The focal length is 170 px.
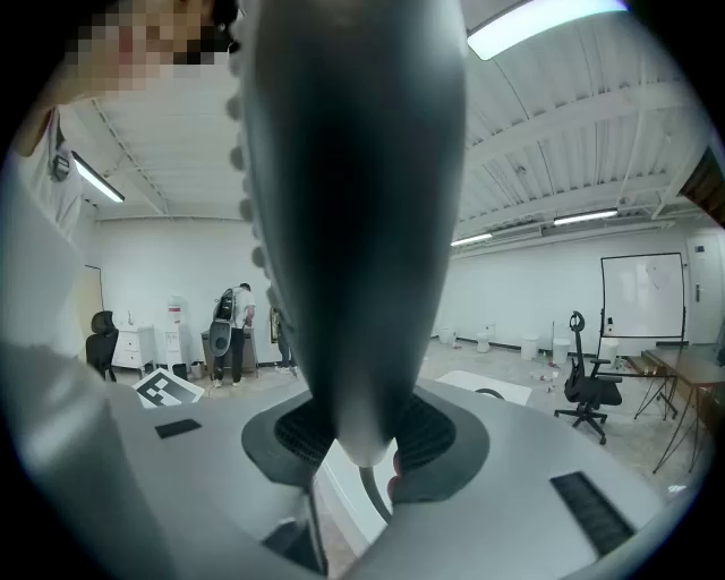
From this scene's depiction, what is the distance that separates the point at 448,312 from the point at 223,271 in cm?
581.4

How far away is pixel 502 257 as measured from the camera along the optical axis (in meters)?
3.624

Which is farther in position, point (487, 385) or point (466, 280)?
point (466, 280)

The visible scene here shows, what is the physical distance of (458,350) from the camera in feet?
12.683

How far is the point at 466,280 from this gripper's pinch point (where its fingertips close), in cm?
535.6

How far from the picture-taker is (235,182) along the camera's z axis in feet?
6.207

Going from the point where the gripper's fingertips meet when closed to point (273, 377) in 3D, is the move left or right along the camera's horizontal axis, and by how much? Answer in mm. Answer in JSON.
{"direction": "left", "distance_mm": 1478}

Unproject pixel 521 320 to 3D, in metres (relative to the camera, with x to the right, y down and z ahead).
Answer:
(3.759, 0.677, 3.193)

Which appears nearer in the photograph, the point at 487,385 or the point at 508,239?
the point at 487,385

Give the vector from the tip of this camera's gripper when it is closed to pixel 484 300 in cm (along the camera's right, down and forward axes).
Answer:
(325.7, 19.3, 395.6)

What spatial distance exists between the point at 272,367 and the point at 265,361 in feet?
0.546

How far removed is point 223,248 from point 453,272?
5.822 m

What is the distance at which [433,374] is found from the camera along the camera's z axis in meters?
2.748

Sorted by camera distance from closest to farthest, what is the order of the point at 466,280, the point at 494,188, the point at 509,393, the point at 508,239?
the point at 509,393
the point at 494,188
the point at 508,239
the point at 466,280

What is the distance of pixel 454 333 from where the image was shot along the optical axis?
428.0 centimetres

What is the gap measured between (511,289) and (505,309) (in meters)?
0.529

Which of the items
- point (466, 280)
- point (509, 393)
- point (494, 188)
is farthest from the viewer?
point (466, 280)

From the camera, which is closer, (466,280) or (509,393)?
(509,393)

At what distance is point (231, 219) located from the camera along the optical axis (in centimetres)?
261.0

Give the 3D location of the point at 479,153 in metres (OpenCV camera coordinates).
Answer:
(1.194, -1.431, 1.271)

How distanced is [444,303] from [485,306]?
4.320 feet

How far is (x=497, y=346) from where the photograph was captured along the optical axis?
367.0 centimetres

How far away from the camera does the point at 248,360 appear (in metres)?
2.275

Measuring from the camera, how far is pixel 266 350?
9.321ft

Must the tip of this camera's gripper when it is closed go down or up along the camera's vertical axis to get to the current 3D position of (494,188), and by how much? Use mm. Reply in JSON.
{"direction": "up", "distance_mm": 1585}

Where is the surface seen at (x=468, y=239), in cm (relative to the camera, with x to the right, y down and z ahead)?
(225.6, -113.1, 327.8)

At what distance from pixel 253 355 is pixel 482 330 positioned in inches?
196.31
